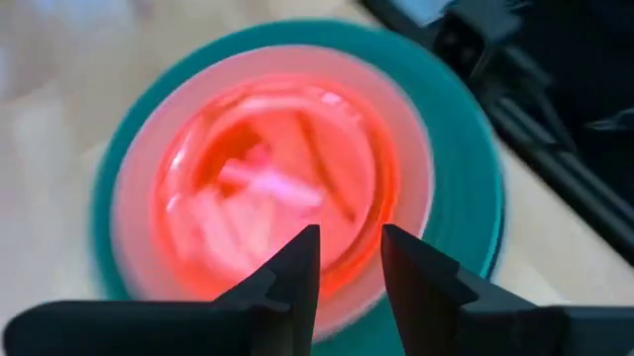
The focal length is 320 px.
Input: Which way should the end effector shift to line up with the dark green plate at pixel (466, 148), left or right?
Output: right
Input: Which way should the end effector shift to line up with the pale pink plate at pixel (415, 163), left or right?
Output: right
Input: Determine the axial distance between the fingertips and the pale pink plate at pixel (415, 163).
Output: 0.078 m
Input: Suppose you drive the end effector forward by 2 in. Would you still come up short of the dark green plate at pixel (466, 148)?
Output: yes
